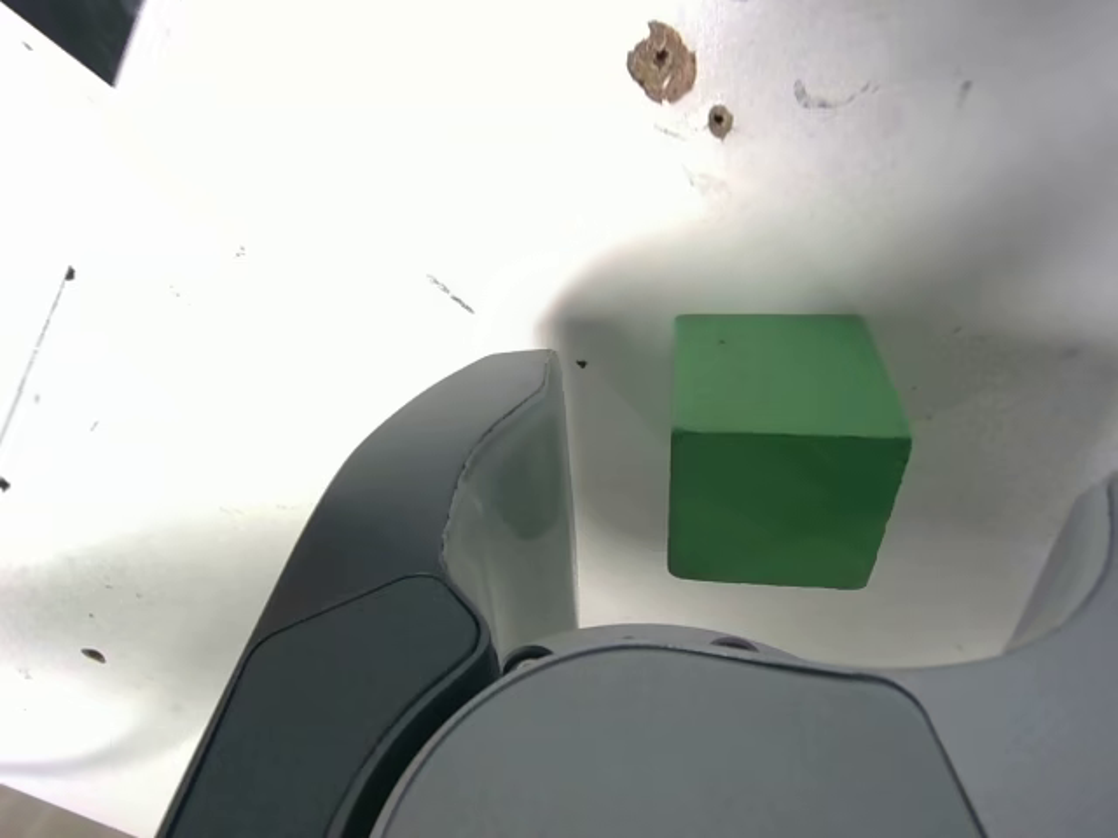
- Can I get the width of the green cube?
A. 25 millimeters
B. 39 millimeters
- B. 39 millimeters
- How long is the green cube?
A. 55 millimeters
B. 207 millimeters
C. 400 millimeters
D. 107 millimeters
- A. 55 millimeters
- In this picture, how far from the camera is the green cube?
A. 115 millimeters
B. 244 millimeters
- A. 115 millimeters
